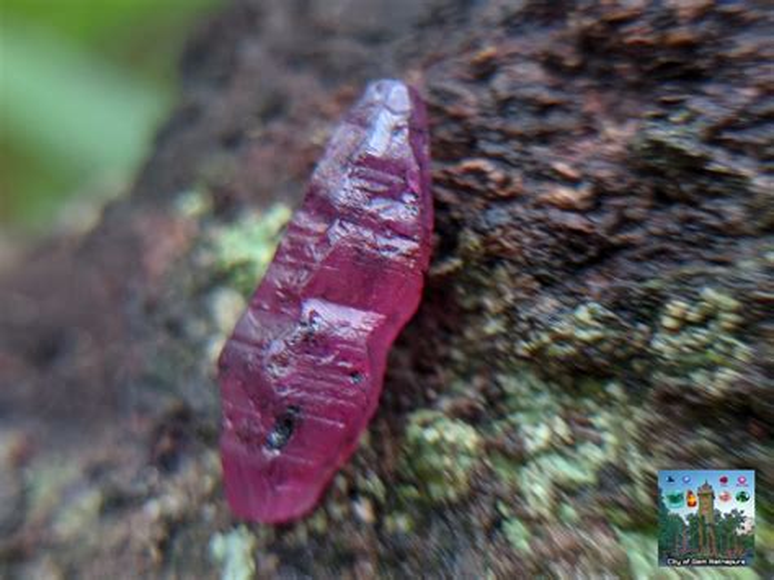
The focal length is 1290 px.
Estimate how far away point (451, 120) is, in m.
0.038
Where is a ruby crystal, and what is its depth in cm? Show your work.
Location: (327, 309)
Edge pixels: (252, 518), (409, 87)
Size in pixels = sqrt((409 - 252)^2 + (518 - 87)^2) = 459 px
Actual size: about 1.2 cm
Depth = focal length * actual size / size in pixels = 1290 * 1.2 / 459 = 3.4 cm
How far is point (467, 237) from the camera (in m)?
0.036
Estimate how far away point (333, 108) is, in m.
0.043
